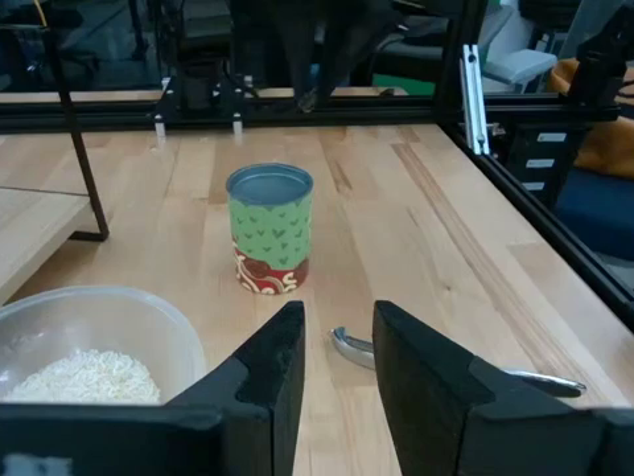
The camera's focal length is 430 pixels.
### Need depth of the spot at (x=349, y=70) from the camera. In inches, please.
approximately 12.5 inches

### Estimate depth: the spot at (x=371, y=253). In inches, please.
approximately 15.3 inches

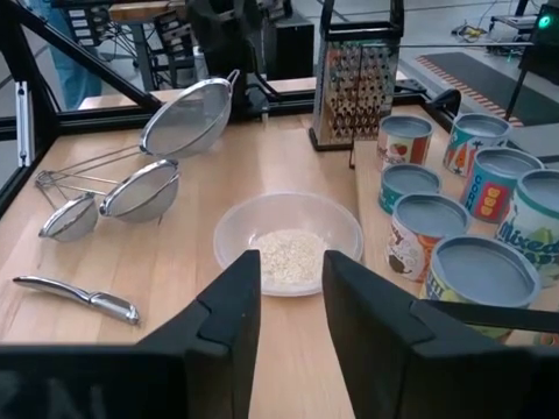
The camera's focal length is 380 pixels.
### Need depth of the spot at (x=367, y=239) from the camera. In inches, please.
approximately 15.8 inches

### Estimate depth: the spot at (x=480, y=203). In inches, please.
approximately 16.2 inches

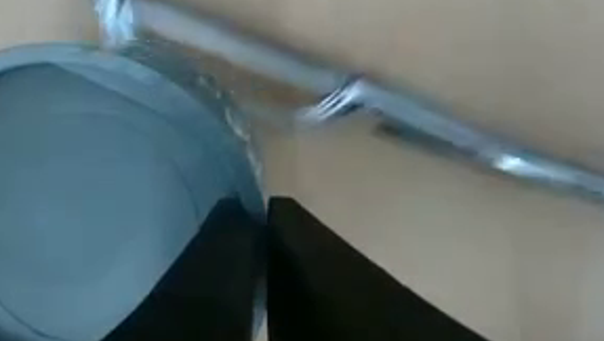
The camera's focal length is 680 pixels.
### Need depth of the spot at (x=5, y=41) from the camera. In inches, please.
approximately 5.9 inches

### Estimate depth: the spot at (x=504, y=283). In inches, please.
approximately 6.5 inches

